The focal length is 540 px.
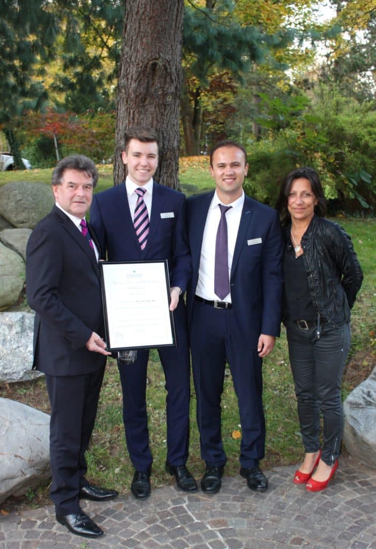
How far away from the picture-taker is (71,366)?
11.4ft

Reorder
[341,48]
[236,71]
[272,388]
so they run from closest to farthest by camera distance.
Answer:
1. [272,388]
2. [236,71]
3. [341,48]

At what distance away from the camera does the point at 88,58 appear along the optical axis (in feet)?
31.5

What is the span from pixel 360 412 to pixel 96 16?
7.04m

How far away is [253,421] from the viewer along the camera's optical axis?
4.09m

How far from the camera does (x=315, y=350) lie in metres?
3.97

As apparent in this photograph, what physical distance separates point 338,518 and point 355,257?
1.85 meters

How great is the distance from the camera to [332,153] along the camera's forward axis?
10641mm

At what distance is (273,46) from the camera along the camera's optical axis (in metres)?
10.4

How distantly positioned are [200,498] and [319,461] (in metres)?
0.98

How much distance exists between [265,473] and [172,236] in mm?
2097

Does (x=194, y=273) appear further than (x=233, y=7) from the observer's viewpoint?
No

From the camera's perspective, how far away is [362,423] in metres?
4.44

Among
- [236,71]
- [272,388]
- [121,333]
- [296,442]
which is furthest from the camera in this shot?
[236,71]

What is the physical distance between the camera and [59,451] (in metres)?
3.62

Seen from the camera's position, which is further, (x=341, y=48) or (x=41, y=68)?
(x=341, y=48)

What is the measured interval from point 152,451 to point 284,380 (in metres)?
1.83

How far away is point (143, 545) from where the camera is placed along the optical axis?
11.7ft

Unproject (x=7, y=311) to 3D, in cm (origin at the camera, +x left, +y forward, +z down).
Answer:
(235, 703, 48)

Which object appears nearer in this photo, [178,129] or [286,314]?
[286,314]

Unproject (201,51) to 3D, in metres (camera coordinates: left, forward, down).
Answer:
(-0.21, 8.70, -3.60)

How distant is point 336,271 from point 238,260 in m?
0.73

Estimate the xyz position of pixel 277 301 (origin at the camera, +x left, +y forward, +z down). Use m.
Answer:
(-0.64, 3.88, 0.19)
